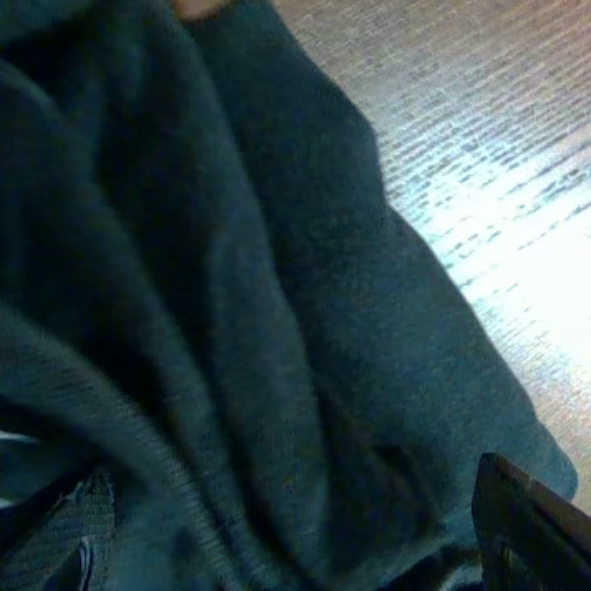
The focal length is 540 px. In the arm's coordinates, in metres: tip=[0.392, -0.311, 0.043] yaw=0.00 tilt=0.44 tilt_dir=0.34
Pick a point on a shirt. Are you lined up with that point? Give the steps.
Shirt: pixel (180, 293)
Going straight down, the gripper lands at: (240, 407)
Gap right in the picture ≈ -0.011 m
Gap up in the picture ≈ 0.026 m
Picture right, in the arm's axes = (cos(yaw), sin(yaw)) = (cos(0.00), sin(0.00)) = (1.000, 0.000)
Picture up, in the arm's axes = (-sin(yaw), cos(yaw)) = (0.000, 1.000)
Move = gap right × picture right + gap up × picture up = -0.011 × (1.000, 0.000) + 0.026 × (0.000, 1.000) = (-0.011, 0.026) m
Goal = tip + move = (0.392, -0.311) + (-0.011, 0.026) = (0.381, -0.285) m
Length of the move = √((-0.011)² + 0.026²) = 0.028 m
Lined up (within 0.02 m)? 0.028 ≥ 0.02, so no
